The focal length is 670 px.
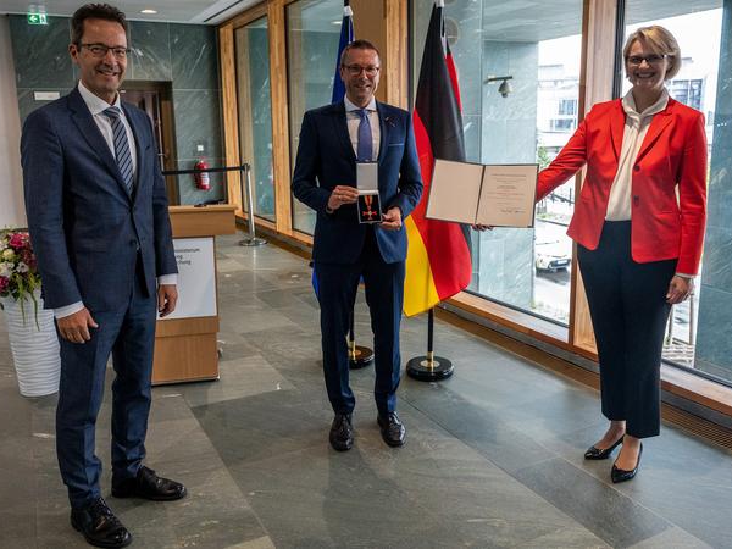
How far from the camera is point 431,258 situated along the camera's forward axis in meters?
3.63

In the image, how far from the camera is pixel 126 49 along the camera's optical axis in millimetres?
2114

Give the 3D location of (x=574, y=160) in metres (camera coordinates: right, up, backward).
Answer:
(0.86, 0.47, -2.78)

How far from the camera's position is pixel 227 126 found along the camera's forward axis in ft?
33.8

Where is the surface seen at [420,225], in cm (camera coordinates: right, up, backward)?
(29, 27, -362)

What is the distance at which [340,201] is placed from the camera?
102 inches

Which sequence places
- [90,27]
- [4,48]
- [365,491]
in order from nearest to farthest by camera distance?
[90,27]
[365,491]
[4,48]

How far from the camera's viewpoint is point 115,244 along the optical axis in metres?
2.11

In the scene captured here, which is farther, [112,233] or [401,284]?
[401,284]

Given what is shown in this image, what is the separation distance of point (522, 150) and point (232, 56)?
6.14 m

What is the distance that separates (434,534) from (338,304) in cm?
98

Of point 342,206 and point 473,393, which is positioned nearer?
point 342,206

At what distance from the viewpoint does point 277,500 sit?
8.37ft

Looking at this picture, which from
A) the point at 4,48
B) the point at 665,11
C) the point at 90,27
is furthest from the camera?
the point at 4,48

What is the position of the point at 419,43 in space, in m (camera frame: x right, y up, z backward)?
(0.43, 1.86, -5.40)

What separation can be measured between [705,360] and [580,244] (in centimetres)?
140

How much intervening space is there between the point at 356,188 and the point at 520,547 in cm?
143

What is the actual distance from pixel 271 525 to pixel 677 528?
4.67 feet

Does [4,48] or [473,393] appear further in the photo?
[4,48]

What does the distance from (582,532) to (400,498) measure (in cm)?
66

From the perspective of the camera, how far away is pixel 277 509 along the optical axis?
2.49m

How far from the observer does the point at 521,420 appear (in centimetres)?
324

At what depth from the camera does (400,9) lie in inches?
212
